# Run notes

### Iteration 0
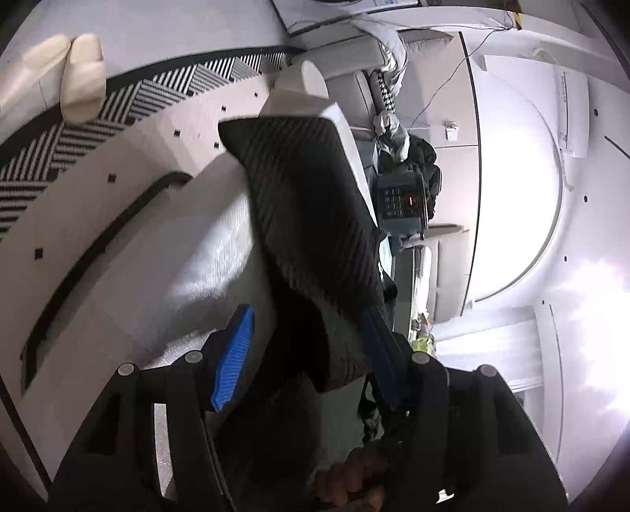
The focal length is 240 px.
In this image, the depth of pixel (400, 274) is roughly 2.48 m.
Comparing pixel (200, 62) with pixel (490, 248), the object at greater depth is pixel (490, 248).

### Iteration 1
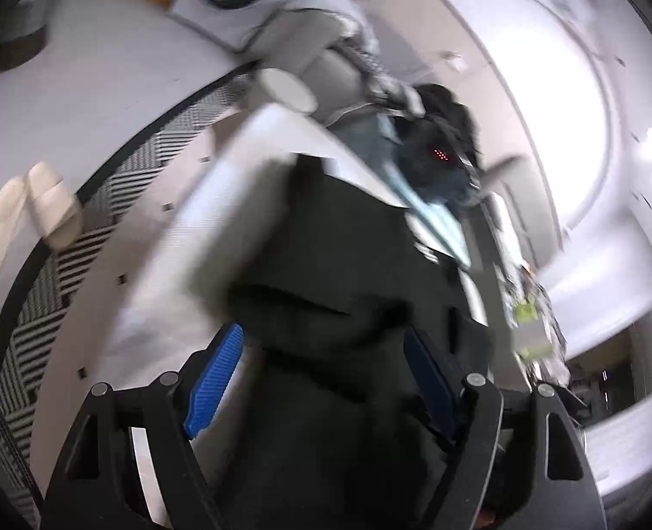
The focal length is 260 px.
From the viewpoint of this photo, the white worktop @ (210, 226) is 0.20 m away.
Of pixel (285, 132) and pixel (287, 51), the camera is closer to pixel (285, 132).
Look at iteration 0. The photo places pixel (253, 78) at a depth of 0.93 m.
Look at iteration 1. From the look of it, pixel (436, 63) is 1.61 m from the camera.
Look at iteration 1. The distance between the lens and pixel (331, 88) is 1.21 m.
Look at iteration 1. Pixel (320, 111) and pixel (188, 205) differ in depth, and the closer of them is pixel (188, 205).
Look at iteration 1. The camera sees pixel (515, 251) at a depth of 2.19 m.
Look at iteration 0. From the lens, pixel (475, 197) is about 2.30 m away.
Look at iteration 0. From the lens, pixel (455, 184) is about 2.30 m away.
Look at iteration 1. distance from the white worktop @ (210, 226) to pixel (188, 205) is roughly 0.03 m
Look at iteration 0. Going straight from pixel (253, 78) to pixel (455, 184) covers 2.34 m.
